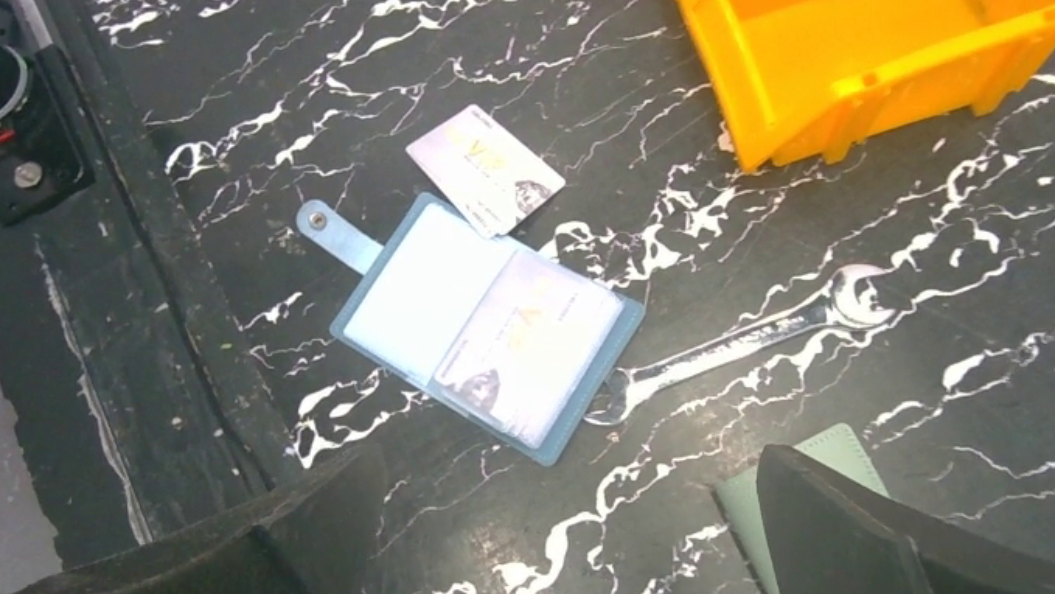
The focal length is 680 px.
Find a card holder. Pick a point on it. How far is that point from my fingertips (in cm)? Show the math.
Where the fingertips would meet: at (570, 459), depth ≈ 14.9 cm
Card holder: at (429, 311), depth ≈ 39.0 cm
Forward = object depth - fingertip depth = 39.0 - 14.9 = 24.1 cm
Right of the fingertips ≈ -8.5 cm
Down from the fingertips ≈ -5.4 cm
Distance = √(forward² + right² + down²) = √(24.1² + (-8.5)² + (-5.4)²) = 26.1 cm
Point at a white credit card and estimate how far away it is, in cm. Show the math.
Pixel: (493, 178)
Opposite edges: (449, 199), (516, 139)
Size in pixels = √((516 - 449)² + (199 - 139)²) = 90 px
True size ≈ 5.7 cm
Distance = focal length × true size / size in pixels = 680 × 5.7 / 90 = 43.1 cm
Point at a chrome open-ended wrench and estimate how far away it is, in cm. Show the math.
Pixel: (846, 307)
Opposite edges: (597, 395), (874, 291)
Size in pixels = √((874 - 597)² + (395 - 291)²) = 296 px
True size ≈ 16.4 cm
Distance = focal length × true size / size in pixels = 680 × 16.4 / 296 = 37.7 cm
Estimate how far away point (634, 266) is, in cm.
39.2
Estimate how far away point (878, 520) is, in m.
0.095
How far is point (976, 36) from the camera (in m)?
0.314
